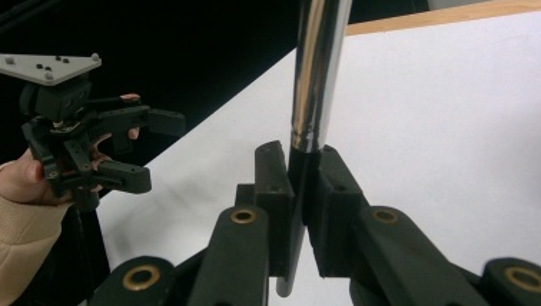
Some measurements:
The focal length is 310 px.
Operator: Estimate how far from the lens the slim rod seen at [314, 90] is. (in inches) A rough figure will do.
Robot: About 3 in.
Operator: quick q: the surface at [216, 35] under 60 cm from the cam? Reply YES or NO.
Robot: NO
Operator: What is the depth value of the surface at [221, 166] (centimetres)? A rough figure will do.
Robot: Estimated at 41 cm.
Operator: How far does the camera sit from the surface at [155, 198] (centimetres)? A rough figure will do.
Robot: Estimated at 43 cm.
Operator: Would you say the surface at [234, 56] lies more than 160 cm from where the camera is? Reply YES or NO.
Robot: NO
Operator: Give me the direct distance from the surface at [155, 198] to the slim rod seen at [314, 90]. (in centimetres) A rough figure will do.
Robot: ~40 cm
